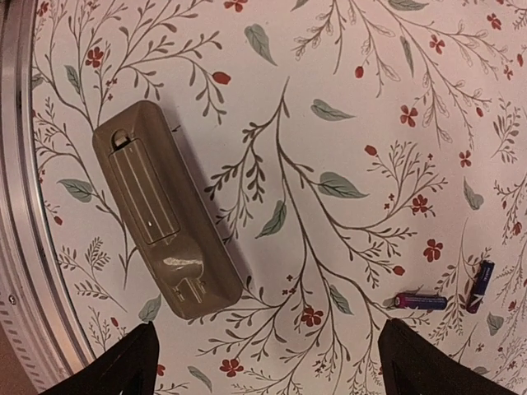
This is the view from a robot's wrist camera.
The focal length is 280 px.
<question>Next target the floral cloth near (350, 133): what gripper-frame move gets the fingertips there?</question>
<answer>0.051 meters to the right, then 0.054 meters up, then 0.099 meters forward</answer>
<question>Euclidean distance, fingertips → the purple battery near (405, 300)?</question>
<answer>0.120 meters</answer>
